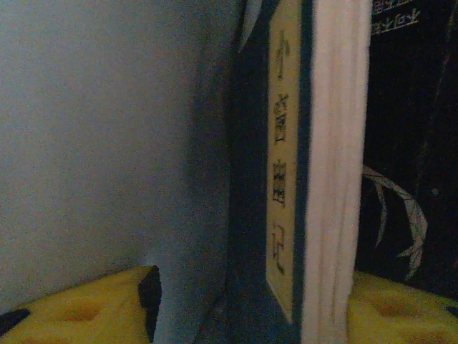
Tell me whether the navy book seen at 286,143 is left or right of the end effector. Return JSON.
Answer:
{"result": "right"}
